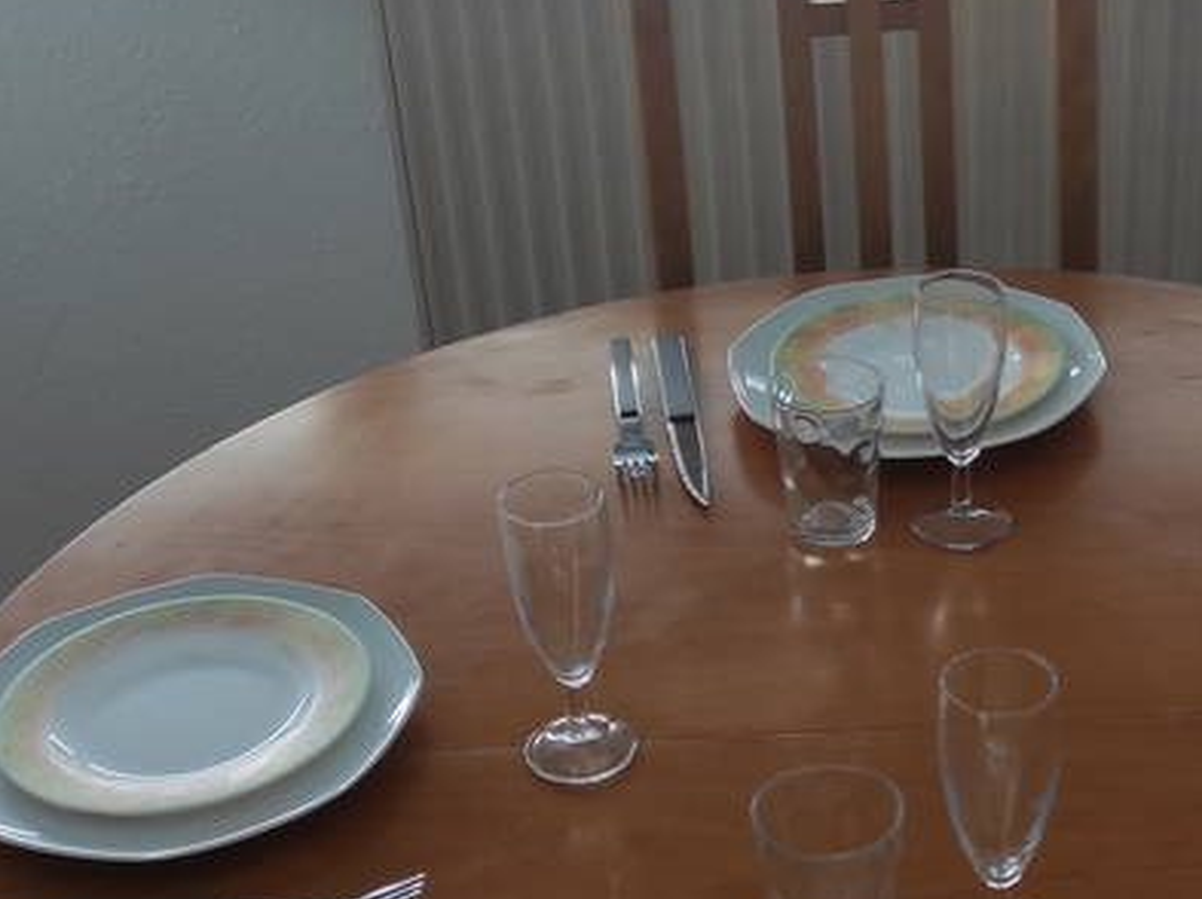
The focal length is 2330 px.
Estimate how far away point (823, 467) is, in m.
1.367
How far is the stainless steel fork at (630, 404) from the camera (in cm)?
152.4
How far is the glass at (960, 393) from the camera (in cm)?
136.8
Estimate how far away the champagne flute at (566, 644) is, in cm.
120.6
